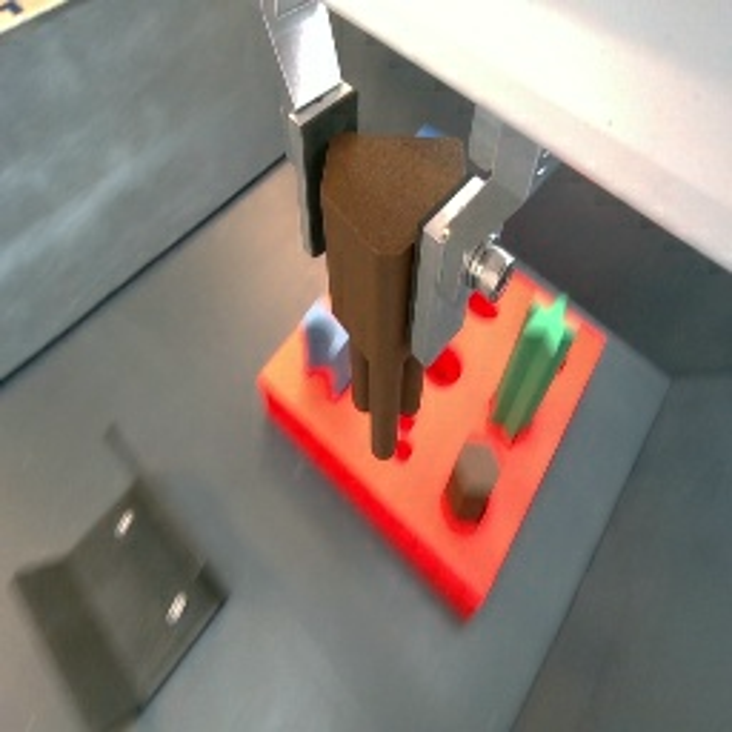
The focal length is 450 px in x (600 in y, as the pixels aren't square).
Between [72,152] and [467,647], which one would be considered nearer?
[467,647]

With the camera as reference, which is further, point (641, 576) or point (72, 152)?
point (72, 152)

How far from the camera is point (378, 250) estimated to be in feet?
0.372

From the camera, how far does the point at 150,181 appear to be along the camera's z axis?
510 millimetres

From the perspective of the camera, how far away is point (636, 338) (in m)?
0.467

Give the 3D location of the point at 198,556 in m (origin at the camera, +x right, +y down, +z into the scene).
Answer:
(-0.134, 0.121, 0.375)

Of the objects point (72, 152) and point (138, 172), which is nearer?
point (72, 152)

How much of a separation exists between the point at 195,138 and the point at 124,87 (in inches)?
3.24

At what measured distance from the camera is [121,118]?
0.493 metres

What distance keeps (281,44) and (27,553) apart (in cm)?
41.3

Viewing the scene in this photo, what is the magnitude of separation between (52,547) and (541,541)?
0.424 m

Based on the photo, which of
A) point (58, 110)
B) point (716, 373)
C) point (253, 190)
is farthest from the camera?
point (253, 190)

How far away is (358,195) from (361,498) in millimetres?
286

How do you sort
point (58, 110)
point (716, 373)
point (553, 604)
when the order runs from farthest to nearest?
1. point (58, 110)
2. point (716, 373)
3. point (553, 604)

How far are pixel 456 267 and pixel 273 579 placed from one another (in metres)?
0.322

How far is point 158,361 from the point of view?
0.460 metres

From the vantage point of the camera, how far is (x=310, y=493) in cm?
40.4

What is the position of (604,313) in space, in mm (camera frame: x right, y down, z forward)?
(267, -43, 479)

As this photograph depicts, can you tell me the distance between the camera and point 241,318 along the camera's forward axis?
0.485m

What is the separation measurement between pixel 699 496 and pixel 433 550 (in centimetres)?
21.9

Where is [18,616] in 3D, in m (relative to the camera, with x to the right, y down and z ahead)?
(-0.274, 0.152, 0.357)

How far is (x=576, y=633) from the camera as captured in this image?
1.128 ft

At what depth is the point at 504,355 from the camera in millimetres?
409
